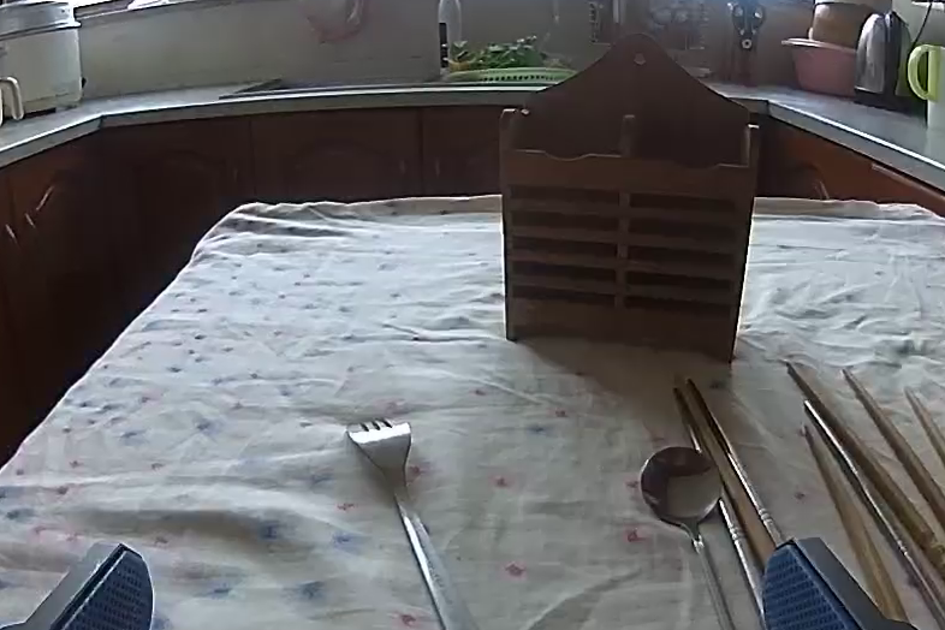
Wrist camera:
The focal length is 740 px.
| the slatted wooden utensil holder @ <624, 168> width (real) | 14.2 centimeters |
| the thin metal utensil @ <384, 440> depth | 32.6 centimeters |
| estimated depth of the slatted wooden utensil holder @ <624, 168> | 39.3 centimeters |
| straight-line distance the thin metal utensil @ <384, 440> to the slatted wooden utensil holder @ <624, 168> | 19.7 centimeters |
